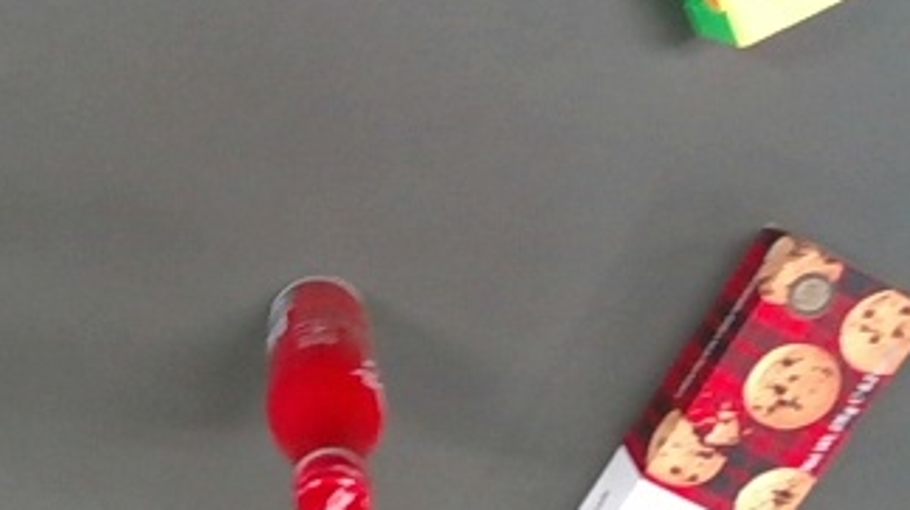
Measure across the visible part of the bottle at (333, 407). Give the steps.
True span: about 5.0 cm
Opposite edges: (269, 407), (384, 407)
Apparent span = 384 - 269 = 115 px
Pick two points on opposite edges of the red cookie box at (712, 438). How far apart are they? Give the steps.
True span: about 9.1 cm
Opposite edges: (655, 401), (801, 497)
Apparent span = sqrt((801 - 655)^2 + (497 - 401)^2) = 175 px
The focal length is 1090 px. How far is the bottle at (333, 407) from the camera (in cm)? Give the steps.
Distance from the camera = focal length * true span / apparent span = 1090 * 5.0 / 115 = 47.4 cm
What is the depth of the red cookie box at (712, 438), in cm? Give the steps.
Distance from the camera = focal length * true span / apparent span = 1090 * 9.1 / 175 = 56.7 cm
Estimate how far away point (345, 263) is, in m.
0.573
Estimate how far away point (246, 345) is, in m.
0.586
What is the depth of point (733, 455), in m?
0.568
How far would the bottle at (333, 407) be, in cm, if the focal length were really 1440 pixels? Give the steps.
Distance from the camera = focal length * true span / apparent span = 1440 * 5.0 / 115 = 62.6 cm
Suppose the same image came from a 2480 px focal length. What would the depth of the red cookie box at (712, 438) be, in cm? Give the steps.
Distance from the camera = focal length * true span / apparent span = 2480 * 9.1 / 175 = 129.0 cm
